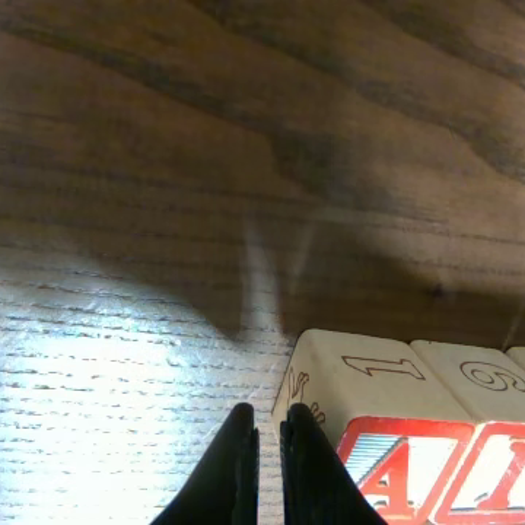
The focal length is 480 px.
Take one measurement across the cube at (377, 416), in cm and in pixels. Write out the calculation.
True size ≈ 4.2 cm
Opposite edges: (296, 346), (448, 478)
Size in pixels = √((448 - 296)² + (478 - 346)²) = 201 px
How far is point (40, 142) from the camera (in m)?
0.082
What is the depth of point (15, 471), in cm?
10.9
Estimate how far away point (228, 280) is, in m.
0.102
